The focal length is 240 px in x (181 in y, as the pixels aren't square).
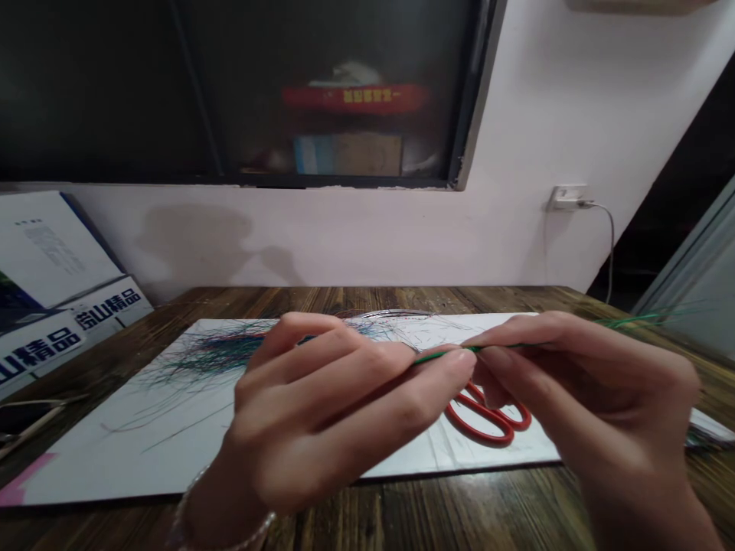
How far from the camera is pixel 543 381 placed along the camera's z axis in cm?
9.1

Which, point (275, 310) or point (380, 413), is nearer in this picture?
point (380, 413)

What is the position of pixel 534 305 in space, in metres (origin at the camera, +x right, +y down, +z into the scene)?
(0.464, 0.110, 0.657)

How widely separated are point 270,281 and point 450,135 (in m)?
0.72

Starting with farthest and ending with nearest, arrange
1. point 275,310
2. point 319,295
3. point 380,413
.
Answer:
point 319,295
point 275,310
point 380,413

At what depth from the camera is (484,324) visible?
52.0 cm

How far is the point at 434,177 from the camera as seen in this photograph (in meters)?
0.69

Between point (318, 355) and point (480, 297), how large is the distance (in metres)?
0.71

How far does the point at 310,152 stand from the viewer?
24.79 inches

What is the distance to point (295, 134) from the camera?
0.62 meters

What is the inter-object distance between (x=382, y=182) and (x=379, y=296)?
0.41 metres

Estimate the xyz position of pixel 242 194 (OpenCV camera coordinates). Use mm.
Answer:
(-320, -275, 634)

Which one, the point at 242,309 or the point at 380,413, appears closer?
the point at 380,413

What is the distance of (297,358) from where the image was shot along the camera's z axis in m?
0.09

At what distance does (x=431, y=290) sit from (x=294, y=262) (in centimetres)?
43.2

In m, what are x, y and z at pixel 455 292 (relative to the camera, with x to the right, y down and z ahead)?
(0.272, 0.069, 0.735)

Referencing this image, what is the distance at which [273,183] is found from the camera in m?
0.65

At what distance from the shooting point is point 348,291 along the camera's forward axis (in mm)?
727

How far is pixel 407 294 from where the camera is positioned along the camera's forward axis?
28.18 inches

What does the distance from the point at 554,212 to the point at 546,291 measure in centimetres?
31.6

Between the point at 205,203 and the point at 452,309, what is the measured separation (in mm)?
743

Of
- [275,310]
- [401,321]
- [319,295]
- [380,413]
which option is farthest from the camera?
[319,295]

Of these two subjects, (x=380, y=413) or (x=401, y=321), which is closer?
(x=380, y=413)
